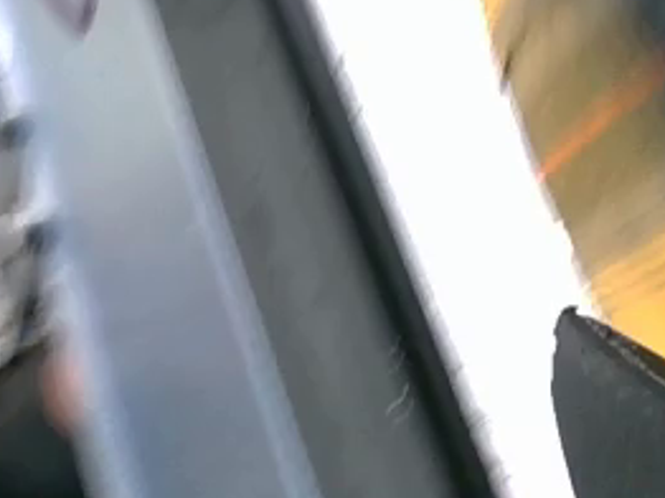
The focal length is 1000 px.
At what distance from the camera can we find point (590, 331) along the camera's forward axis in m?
0.14

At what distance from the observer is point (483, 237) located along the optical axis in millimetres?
315

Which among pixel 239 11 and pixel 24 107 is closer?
pixel 239 11

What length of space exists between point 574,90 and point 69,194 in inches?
25.96

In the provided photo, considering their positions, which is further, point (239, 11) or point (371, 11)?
point (239, 11)

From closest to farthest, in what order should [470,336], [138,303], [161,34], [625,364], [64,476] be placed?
1. [625,364]
2. [470,336]
3. [161,34]
4. [138,303]
5. [64,476]

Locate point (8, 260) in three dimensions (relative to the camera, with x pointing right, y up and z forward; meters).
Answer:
(-0.330, -0.011, 0.995)

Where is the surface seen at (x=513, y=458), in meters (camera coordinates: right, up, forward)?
(0.058, -0.067, 0.325)

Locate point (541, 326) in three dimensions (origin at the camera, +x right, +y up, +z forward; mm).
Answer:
(61, -23, 297)

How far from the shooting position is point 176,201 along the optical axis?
1.872 feet

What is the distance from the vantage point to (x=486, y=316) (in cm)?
32.2

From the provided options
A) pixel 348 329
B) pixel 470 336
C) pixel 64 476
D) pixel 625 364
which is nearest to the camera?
pixel 625 364

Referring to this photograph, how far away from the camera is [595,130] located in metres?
0.20

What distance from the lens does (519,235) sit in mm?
299

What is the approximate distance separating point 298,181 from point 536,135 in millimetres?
209

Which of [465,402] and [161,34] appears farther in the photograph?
[161,34]

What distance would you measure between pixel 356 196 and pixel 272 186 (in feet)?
0.24

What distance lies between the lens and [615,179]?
201 millimetres

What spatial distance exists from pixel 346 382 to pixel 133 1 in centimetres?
27.8

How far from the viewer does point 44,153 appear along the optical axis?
2.838 ft

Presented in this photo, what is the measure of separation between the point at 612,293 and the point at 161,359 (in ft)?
1.58

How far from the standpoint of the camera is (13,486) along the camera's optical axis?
42.09 inches

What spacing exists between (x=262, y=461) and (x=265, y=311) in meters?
0.10
